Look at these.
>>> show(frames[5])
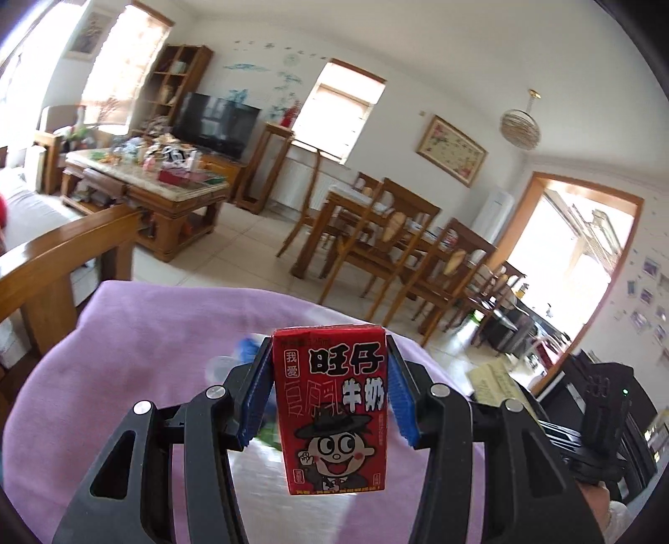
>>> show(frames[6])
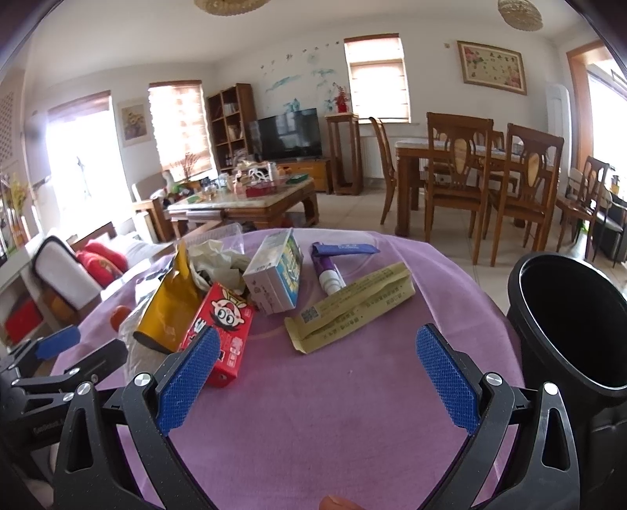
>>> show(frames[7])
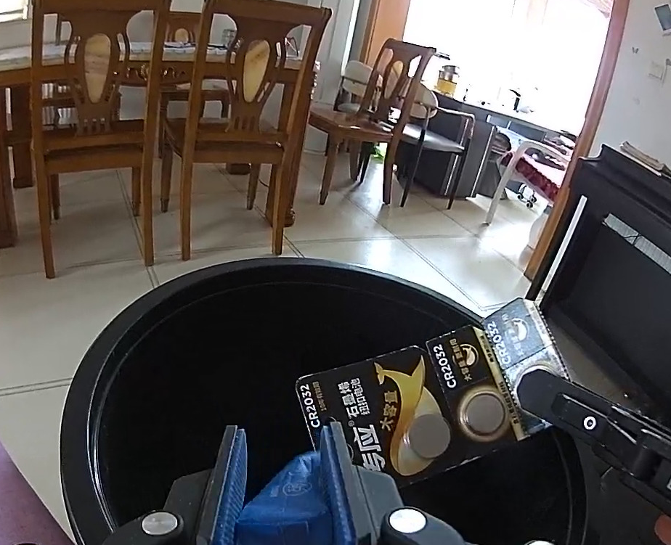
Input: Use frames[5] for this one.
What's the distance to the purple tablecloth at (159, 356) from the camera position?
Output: Roughly 0.7 feet from the viewpoint.
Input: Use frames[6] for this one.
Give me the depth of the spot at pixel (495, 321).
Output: 0.6 feet from the camera.
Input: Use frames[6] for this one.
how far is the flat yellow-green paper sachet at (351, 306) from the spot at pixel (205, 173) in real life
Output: Estimated: 14.1 feet.
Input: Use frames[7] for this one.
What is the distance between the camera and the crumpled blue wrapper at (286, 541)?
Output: Looks like 0.3 feet.
